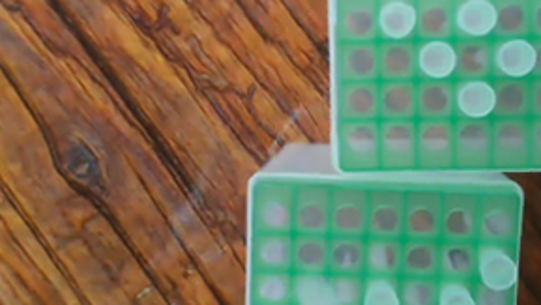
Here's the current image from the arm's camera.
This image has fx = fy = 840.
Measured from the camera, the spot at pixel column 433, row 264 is 37.8 centimetres away.
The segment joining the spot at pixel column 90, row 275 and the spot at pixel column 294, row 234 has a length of 20.2 centimetres.
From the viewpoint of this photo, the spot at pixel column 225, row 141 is 52.2 centimetres away.
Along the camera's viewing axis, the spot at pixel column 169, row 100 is 52.2 centimetres out.
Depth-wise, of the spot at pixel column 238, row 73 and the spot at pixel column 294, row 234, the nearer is the spot at pixel column 294, row 234.
